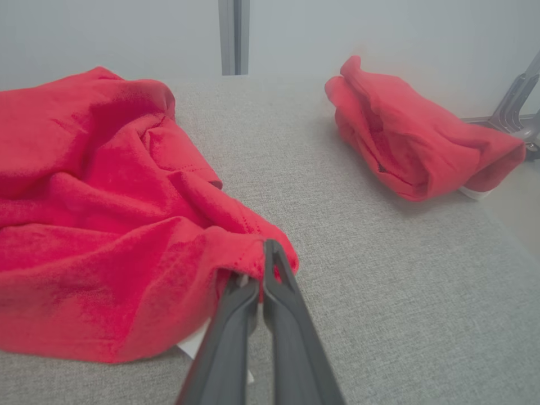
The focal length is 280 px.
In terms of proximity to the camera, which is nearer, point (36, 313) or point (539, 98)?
point (36, 313)

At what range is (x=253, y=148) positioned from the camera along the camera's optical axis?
0.25m

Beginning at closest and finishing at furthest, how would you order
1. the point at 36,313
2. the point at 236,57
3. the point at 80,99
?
the point at 36,313
the point at 80,99
the point at 236,57

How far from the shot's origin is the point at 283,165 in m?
0.24

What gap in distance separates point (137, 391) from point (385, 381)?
11.7 cm

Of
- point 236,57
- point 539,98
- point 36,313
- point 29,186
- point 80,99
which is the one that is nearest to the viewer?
point 36,313

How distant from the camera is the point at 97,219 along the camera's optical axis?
152 mm

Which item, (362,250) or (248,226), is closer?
(248,226)

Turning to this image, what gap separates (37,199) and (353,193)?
210 mm

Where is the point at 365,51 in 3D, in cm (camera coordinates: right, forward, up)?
(24.0, 74.1, 38.2)

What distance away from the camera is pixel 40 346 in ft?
0.39

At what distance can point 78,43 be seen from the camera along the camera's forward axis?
1.809 feet

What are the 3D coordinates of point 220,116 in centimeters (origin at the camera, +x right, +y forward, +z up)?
(-5.2, 29.4, 8.9)

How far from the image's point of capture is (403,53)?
775 millimetres

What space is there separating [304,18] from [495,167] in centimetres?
59.6

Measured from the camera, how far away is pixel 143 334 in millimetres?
116

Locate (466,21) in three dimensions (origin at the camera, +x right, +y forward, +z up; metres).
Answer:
(0.511, 0.759, 0.472)

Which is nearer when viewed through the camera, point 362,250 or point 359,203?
point 362,250

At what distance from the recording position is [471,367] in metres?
0.14

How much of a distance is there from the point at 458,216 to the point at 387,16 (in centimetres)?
67.4

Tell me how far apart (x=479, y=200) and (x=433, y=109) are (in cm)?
8.5

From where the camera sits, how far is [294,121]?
0.980ft

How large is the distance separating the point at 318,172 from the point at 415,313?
0.415 ft
